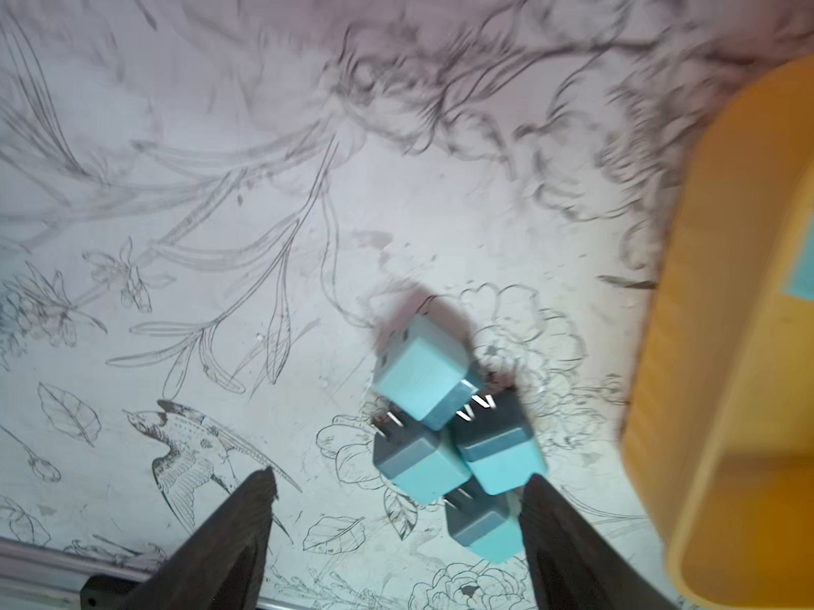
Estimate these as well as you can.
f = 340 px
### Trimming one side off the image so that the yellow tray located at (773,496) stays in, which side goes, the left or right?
left

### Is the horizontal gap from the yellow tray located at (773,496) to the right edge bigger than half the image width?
no

